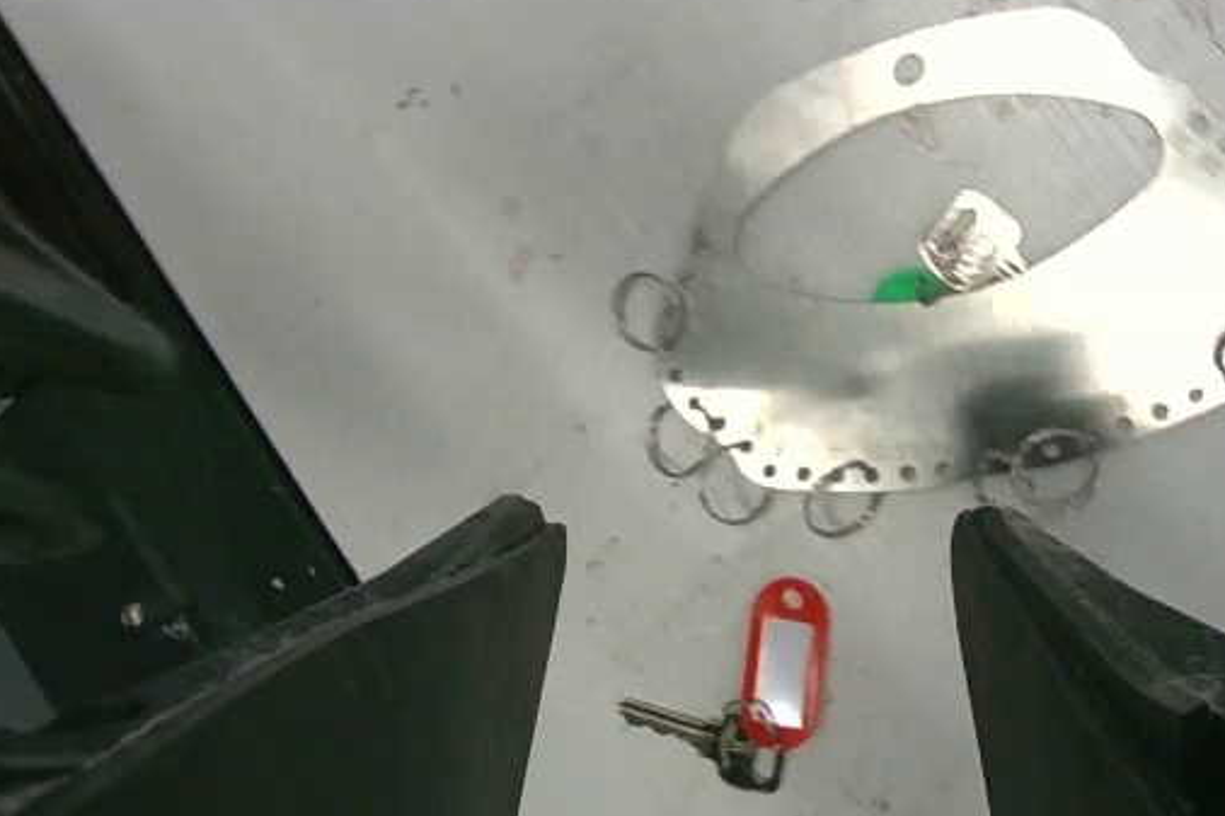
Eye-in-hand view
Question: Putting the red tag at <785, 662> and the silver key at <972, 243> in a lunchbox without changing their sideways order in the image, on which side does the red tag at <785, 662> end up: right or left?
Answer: left

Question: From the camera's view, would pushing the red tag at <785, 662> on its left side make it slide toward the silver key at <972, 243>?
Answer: yes

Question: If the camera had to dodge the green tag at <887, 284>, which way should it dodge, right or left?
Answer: left

